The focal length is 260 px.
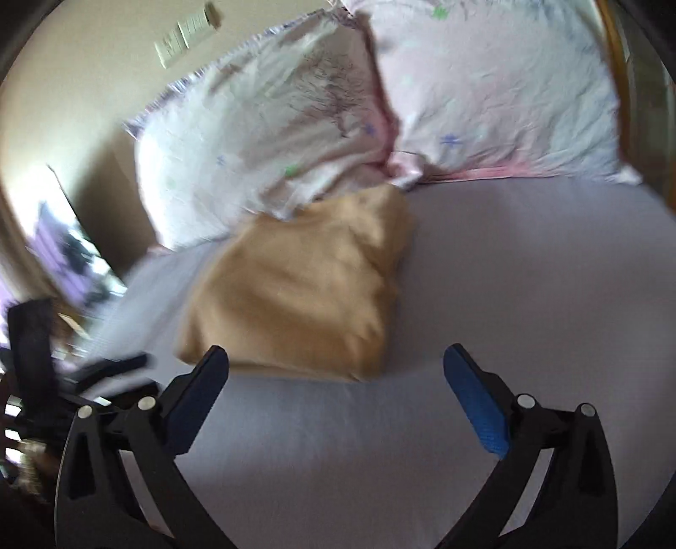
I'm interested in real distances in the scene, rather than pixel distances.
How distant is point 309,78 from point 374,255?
29.3 centimetres

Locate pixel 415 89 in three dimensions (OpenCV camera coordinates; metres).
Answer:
(0.108, -0.256, 0.274)

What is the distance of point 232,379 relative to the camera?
0.689 ft

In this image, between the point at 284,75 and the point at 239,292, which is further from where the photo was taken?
the point at 284,75

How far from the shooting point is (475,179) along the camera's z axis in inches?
13.29

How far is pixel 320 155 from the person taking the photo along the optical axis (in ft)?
1.148

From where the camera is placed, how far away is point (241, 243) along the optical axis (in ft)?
0.924

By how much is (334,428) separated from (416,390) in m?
0.064

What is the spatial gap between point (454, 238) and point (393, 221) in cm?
7.7

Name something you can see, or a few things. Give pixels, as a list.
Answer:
- wall switch plate (185,36)

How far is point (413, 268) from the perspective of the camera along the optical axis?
251 millimetres

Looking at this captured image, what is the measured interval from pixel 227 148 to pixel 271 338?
0.320 metres

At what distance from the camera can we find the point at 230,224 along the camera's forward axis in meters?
0.421

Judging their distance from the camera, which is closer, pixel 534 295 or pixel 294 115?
pixel 534 295

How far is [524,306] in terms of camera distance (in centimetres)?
17.7

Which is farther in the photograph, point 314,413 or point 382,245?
point 382,245

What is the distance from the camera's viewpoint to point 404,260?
0.861 ft

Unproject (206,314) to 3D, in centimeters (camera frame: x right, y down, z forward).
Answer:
(-12.4, 3.6, 22.2)
